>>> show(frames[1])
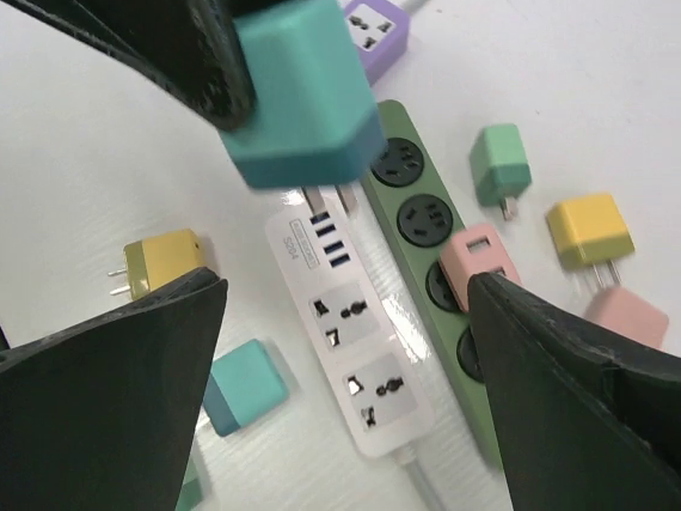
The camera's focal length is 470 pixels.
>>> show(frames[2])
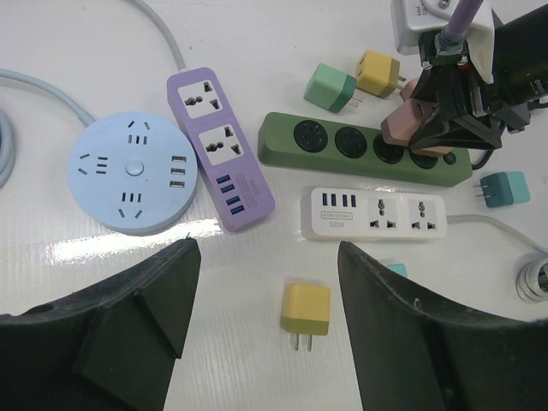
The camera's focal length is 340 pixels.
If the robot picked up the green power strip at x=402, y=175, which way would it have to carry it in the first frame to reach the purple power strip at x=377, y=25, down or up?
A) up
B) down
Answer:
A)
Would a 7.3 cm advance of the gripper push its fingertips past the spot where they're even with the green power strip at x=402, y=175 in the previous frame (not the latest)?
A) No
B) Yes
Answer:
A)
